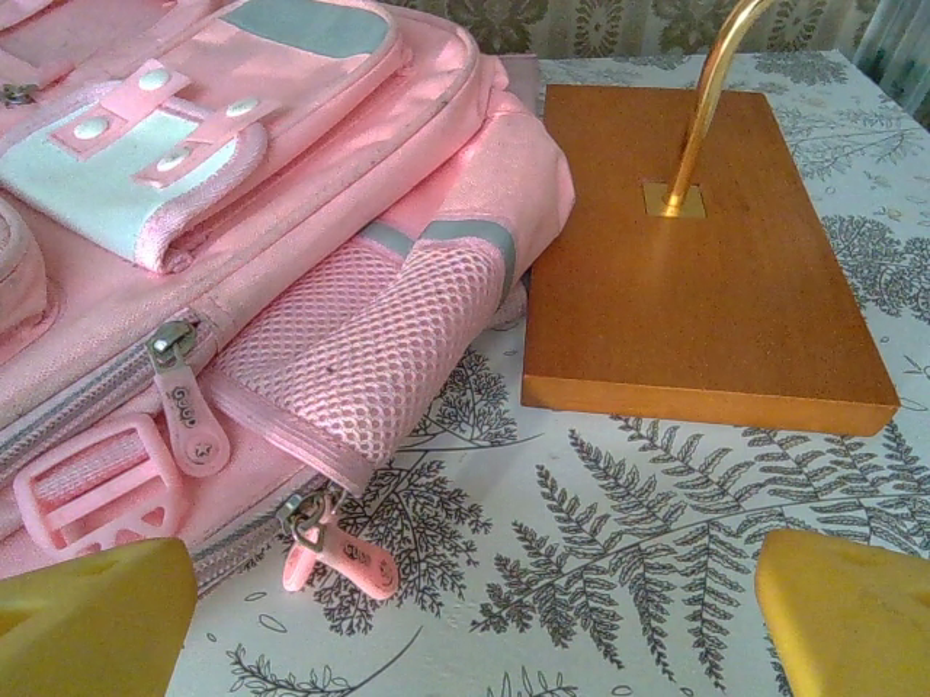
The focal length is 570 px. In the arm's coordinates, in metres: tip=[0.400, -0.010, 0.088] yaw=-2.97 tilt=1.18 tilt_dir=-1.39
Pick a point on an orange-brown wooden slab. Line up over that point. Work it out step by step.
Orange-brown wooden slab: at (698, 278)
Where the gripper would land: (481, 673)
Error right in the picture ~ 0.087 m
Error up in the picture ~ 0.130 m
Picture right, in the arm's axes = (cos(yaw), sin(yaw)) = (cos(-2.97), sin(-2.97)) = (-0.985, -0.171)
Picture up, in the arm's axes = (-sin(yaw), cos(yaw)) = (0.171, -0.985)
Move = error right * picture right + error up * picture up = 0.087 * (-0.985, -0.171) + 0.130 * (0.171, -0.985) = (-0.063, -0.143) m
Target = tip + move = (0.400, -0.010) + (-0.063, -0.143) = (0.337, -0.153) m
Length of the move = sqrt((-0.063)**2 + (-0.143)**2) = 0.156 m
Already lined up (within 0.02 m)? 0.156 >= 0.02, so no
